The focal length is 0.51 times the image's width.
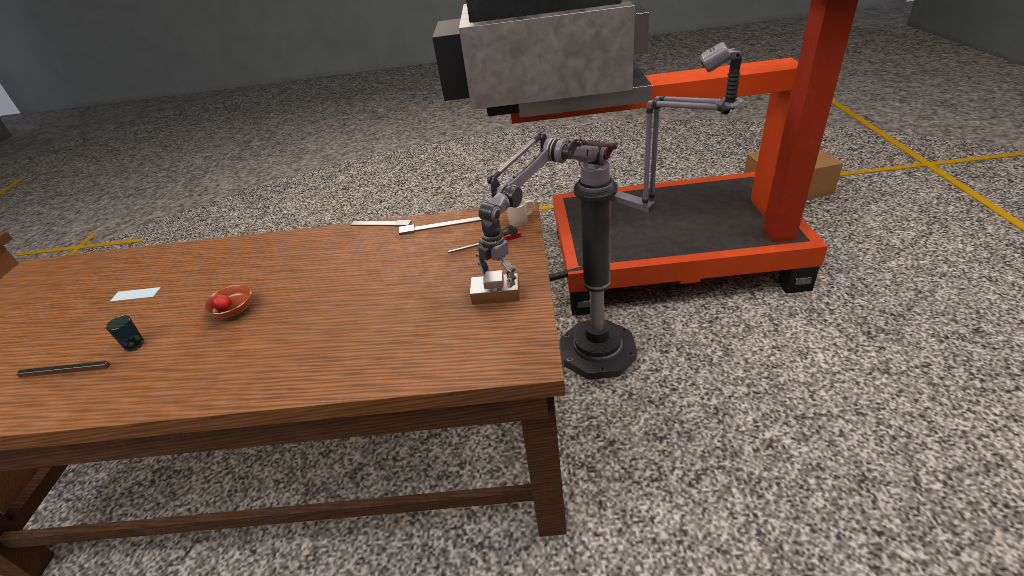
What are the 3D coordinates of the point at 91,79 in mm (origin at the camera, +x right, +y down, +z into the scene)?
(-5643, -2798, 7124)

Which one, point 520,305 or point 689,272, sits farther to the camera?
point 689,272

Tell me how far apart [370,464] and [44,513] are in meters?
1.377

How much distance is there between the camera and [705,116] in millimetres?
4720

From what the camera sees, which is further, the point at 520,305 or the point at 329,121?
the point at 329,121

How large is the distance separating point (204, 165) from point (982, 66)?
24.229 ft

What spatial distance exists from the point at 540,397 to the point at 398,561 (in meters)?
0.979

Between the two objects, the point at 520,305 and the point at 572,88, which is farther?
the point at 572,88

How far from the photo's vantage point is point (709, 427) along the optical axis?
2197mm

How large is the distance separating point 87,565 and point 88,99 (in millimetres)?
7651

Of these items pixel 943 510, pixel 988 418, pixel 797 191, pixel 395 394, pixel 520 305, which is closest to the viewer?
pixel 395 394

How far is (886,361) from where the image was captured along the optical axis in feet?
7.757

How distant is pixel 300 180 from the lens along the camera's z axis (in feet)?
15.081

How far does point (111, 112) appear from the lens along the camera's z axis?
22.816ft

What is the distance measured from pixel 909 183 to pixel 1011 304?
1.232 m

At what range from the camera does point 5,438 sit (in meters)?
1.434

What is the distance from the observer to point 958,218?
10.280 ft

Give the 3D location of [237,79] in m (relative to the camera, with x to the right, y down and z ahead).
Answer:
(-3.716, -2.822, 7.185)

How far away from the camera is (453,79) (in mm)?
2256

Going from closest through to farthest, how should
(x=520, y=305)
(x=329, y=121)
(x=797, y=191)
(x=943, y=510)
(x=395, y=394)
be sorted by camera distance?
(x=395, y=394), (x=520, y=305), (x=943, y=510), (x=797, y=191), (x=329, y=121)

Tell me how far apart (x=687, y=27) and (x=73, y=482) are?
759.5cm

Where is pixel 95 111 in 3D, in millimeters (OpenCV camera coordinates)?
(-5555, -2354, 7079)

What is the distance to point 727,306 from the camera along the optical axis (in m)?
2.758
